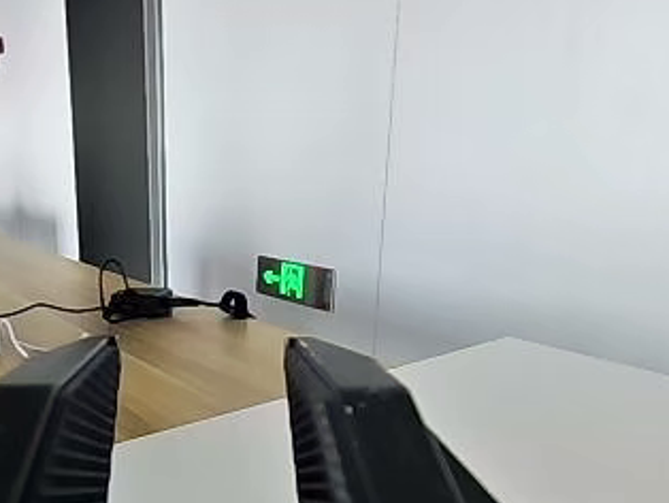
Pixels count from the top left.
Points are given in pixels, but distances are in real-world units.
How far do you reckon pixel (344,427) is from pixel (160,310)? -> 33.7 inches
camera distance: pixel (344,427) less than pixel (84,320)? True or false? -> true
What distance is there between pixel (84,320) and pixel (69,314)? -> 1.4 inches
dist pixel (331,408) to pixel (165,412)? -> 21.2 inches
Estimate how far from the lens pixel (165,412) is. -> 22.3 inches
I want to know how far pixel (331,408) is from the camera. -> 2.7 inches
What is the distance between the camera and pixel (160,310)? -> 34.9 inches
